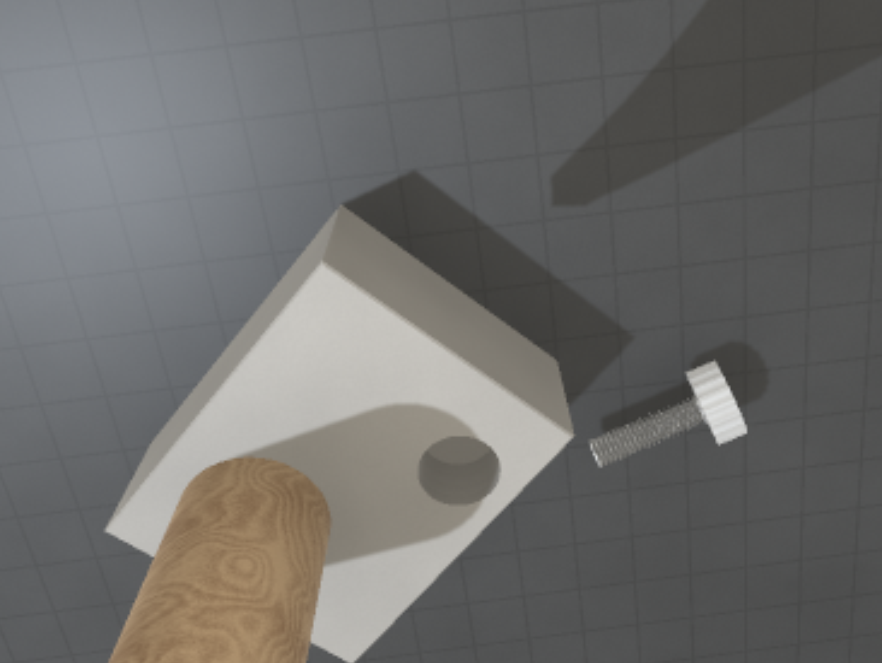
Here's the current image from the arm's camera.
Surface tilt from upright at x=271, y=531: 0 degrees
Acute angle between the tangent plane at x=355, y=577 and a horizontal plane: 0 degrees
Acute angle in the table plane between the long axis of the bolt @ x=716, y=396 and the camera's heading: 63 degrees
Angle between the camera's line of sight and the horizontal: 63 degrees
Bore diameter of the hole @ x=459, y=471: 1.8 centimeters
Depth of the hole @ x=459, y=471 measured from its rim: 1.6 centimeters
